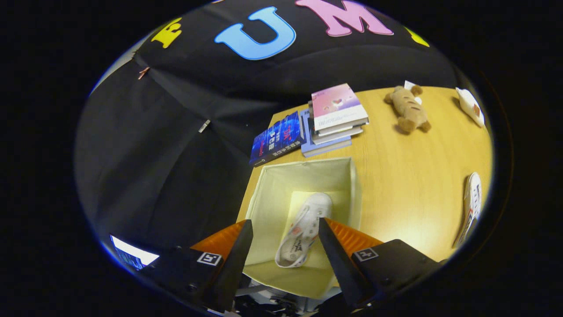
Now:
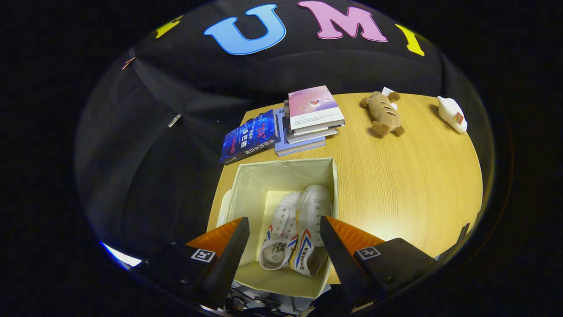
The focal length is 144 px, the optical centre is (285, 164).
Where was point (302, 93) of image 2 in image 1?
[325, 93]
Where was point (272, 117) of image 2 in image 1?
[298, 118]
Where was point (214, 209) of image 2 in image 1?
[242, 209]
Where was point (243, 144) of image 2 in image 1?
[270, 147]
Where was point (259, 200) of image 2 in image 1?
[283, 200]
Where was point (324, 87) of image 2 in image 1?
[346, 85]
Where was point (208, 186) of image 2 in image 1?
[239, 188]
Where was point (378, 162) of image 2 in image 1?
[404, 160]
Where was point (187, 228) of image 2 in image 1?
[216, 228]
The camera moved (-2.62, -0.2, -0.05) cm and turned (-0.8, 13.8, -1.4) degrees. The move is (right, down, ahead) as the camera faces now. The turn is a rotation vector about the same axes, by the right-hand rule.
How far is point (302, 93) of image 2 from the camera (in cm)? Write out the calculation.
Same point in image 1: (325, 93)
Lens distortion: too large to triangulate
Depth ≈ 50.0 cm
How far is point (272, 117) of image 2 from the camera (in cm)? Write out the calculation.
Same point in image 1: (298, 118)
Lens distortion: too large to triangulate
Depth ≈ 51.7 cm
